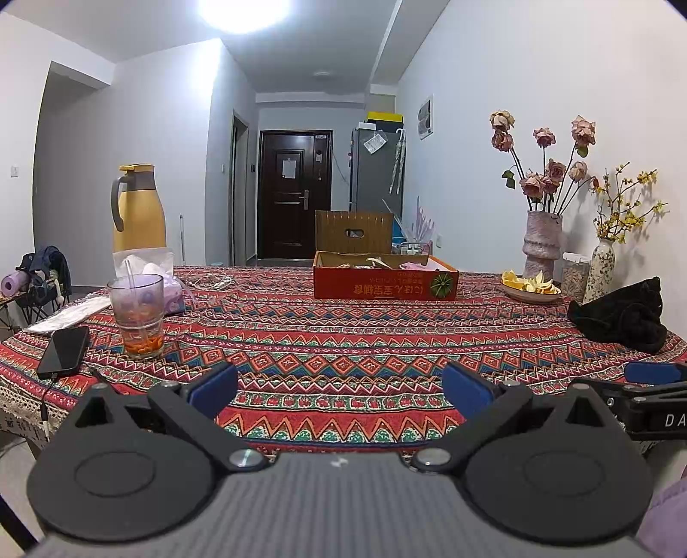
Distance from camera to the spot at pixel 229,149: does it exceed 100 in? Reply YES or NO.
YES.

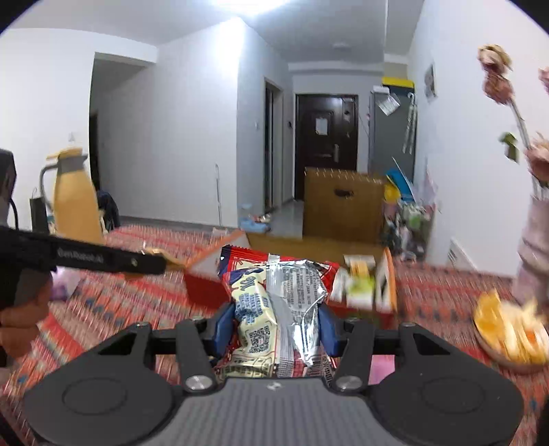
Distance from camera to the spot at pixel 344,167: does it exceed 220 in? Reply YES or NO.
NO.

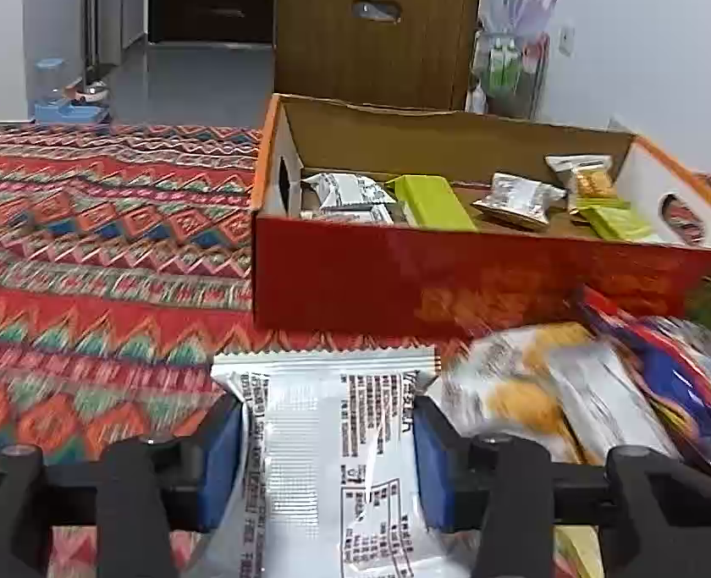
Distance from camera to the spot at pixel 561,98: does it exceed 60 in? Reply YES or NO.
YES.

